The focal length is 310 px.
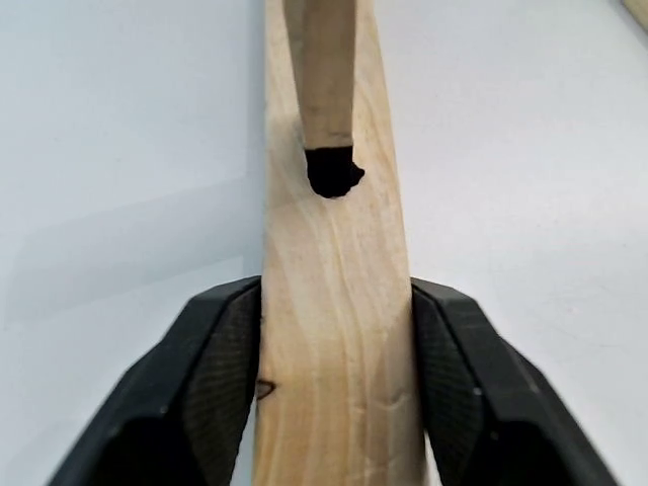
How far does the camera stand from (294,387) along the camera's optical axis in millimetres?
74

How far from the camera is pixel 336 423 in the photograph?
0.234 ft

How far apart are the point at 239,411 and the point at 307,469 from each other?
2.0 centimetres

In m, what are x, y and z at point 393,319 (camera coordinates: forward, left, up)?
(0.079, -0.016, -0.014)

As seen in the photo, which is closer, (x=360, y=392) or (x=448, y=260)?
(x=360, y=392)

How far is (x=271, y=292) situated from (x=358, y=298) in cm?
2.3

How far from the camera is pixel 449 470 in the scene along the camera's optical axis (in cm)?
6.4

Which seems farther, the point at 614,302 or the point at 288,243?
the point at 614,302

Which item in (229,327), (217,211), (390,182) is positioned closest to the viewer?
(229,327)

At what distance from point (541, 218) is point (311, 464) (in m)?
0.111

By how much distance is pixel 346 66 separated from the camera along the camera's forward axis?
0.057 metres

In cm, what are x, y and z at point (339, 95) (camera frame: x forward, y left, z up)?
(6.2, -0.2, 3.4)

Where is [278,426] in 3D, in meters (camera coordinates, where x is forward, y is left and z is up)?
(0.072, 0.012, -0.038)

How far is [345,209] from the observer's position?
0.088 m

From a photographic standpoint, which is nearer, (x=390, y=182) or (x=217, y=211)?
(x=390, y=182)

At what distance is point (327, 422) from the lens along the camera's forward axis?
7.1cm

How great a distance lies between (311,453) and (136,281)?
81mm

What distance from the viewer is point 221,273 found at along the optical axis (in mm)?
107

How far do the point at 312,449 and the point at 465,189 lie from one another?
98 mm

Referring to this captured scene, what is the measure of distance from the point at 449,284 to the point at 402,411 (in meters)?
0.050

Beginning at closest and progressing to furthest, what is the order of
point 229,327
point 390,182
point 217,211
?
point 229,327 < point 390,182 < point 217,211

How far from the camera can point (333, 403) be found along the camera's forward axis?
7.2cm

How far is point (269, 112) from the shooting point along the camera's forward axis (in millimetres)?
97
